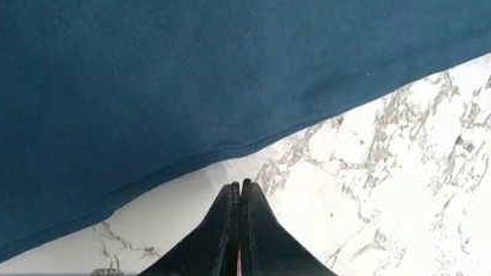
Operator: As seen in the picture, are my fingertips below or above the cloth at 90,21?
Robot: Below.
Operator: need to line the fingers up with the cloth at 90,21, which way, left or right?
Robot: Left.
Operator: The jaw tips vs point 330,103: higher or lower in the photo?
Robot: Lower.
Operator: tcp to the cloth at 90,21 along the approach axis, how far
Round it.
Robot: Around 2 centimetres.
